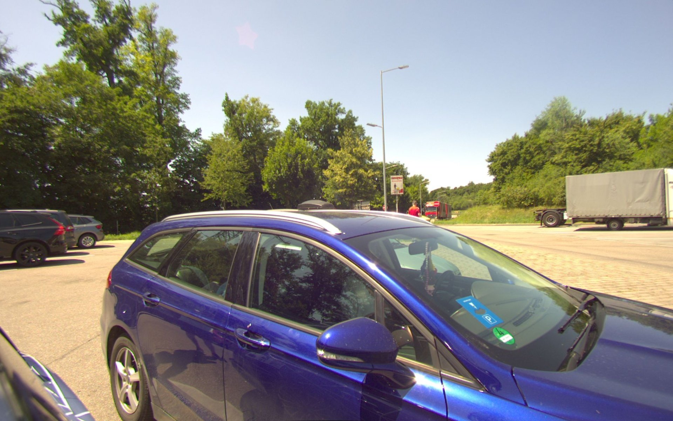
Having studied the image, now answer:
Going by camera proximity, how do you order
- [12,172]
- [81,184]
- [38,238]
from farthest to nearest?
[81,184] → [12,172] → [38,238]

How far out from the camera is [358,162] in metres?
24.0

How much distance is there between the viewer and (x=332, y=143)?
71483 millimetres

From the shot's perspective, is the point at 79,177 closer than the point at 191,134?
Yes

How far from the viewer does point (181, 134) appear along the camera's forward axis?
37.2 meters

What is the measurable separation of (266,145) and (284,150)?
14.5 metres

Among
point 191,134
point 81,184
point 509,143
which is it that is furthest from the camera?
point 509,143

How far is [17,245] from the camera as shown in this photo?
9.96 m

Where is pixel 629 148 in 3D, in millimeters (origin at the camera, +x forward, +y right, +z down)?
(39173, 33362, -6578)

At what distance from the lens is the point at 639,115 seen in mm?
39370

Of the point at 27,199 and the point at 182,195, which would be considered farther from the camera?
the point at 182,195

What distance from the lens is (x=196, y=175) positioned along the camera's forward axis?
3782 centimetres

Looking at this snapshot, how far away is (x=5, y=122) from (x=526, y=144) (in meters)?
53.2

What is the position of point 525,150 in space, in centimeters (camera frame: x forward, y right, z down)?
(4499, 2506, -733)

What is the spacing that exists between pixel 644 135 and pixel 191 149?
160ft

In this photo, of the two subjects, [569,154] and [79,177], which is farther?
[569,154]

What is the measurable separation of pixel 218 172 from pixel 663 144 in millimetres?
43273

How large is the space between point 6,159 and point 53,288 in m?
20.0

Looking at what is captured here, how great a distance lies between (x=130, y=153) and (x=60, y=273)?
943 inches

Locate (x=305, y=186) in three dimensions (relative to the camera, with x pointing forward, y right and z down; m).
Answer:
(34.87, -2.56, -2.21)

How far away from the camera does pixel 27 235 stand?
33.4ft

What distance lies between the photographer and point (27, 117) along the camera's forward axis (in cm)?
2510

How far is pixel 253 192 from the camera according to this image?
50.4 metres
